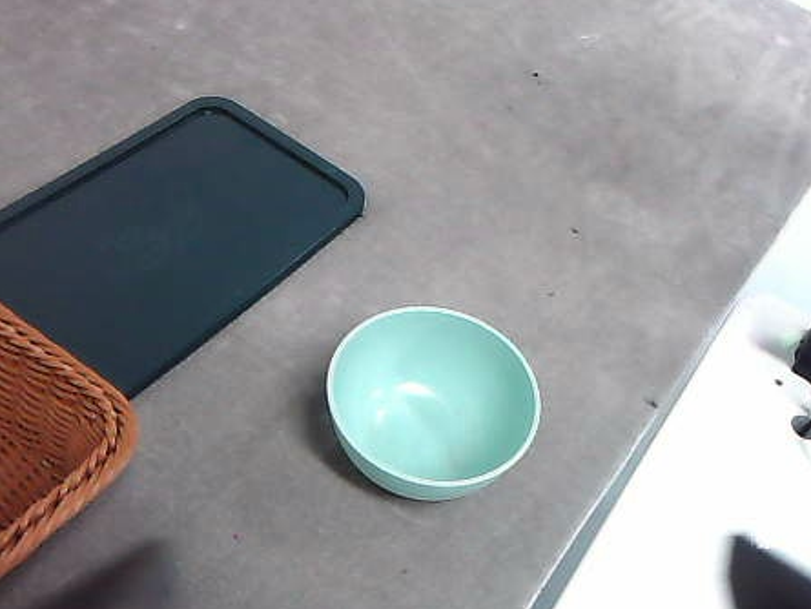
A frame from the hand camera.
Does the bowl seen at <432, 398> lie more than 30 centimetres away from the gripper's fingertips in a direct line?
yes
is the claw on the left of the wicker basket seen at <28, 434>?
no
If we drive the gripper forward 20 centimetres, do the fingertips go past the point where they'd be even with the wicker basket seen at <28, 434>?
no
